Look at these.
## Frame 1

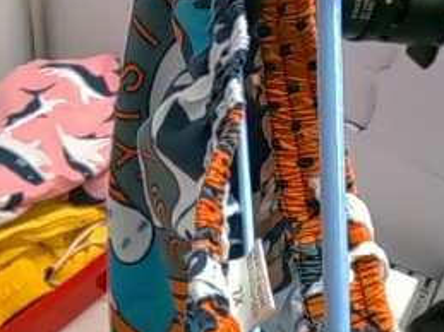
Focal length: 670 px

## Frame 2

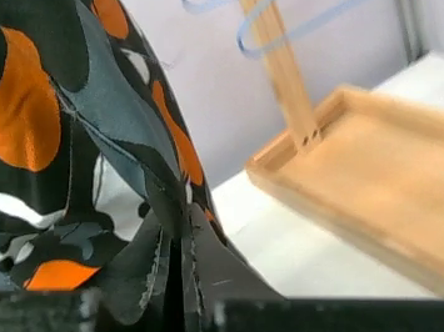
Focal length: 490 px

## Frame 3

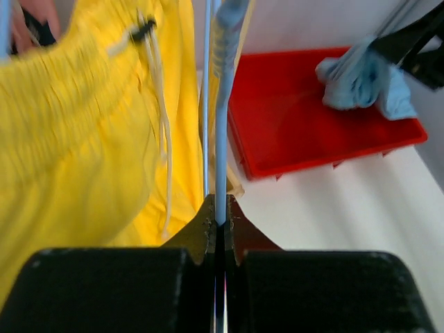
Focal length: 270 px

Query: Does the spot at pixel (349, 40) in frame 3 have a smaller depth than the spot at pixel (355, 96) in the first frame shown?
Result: Yep
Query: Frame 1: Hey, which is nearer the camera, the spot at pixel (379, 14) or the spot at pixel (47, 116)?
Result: The spot at pixel (379, 14)
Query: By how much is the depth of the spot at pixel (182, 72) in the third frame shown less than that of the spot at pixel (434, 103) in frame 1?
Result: 53.6 cm
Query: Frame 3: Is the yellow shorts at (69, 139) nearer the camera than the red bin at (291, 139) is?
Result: Yep
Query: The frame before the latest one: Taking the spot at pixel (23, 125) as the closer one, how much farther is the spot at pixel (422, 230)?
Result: 49.8 cm
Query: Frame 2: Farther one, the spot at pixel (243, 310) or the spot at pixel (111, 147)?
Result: The spot at pixel (111, 147)
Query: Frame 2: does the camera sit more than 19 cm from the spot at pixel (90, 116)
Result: Nope
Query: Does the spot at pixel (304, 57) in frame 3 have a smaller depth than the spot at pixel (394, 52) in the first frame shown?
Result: Yep
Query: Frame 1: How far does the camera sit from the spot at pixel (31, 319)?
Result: 74.0 cm
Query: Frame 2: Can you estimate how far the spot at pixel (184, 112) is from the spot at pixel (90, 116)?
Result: 73.6 cm
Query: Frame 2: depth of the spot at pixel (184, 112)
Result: 85.9 cm
